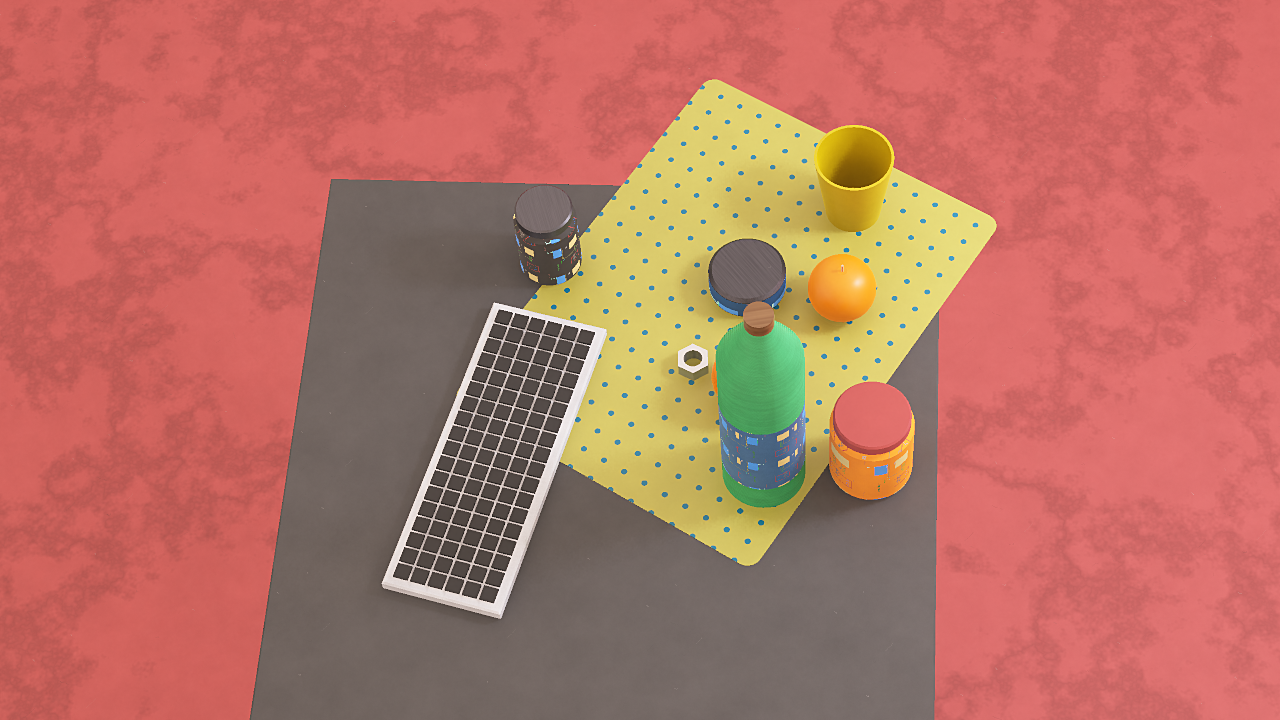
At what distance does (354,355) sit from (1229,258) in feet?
5.205

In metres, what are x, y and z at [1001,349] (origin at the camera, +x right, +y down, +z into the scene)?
(0.526, -0.015, 3.981)

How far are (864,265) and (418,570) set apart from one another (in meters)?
0.582

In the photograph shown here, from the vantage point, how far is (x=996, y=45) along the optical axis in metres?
4.268

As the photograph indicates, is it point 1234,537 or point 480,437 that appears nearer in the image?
point 480,437

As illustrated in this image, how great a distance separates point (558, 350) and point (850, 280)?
1.064 ft

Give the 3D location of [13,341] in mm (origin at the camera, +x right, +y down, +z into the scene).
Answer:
(-936, -28, 4082)

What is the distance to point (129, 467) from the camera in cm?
395.9

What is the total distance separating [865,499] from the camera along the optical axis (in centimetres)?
286.8

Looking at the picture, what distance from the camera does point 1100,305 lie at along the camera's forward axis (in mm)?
4011

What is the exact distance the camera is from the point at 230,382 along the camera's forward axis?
4.024 metres

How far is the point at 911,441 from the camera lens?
280.6cm

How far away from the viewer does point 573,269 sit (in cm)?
301.5

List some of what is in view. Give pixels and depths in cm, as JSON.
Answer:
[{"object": "bottle", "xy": [761, 409], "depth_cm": 269.3}, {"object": "jar", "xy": [547, 235], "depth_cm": 294.1}]

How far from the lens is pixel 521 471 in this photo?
2.888 meters

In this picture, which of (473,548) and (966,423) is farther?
(966,423)

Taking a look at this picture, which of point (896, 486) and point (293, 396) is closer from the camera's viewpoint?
point (896, 486)

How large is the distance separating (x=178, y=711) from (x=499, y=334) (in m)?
1.046
